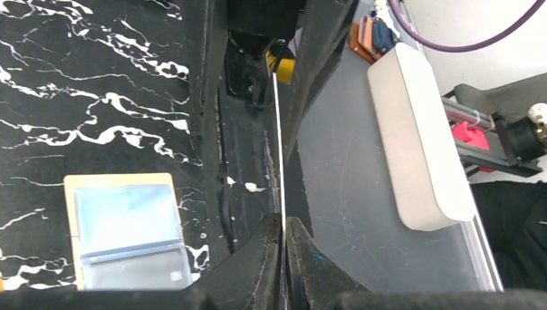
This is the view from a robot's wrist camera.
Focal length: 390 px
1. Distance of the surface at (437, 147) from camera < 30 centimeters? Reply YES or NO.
NO
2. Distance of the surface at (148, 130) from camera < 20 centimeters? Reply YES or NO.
NO
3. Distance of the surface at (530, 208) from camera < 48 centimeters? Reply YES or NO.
NO
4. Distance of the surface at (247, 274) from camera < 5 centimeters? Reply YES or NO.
NO
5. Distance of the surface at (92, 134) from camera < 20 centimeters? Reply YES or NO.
NO
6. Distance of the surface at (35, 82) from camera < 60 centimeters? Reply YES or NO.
YES
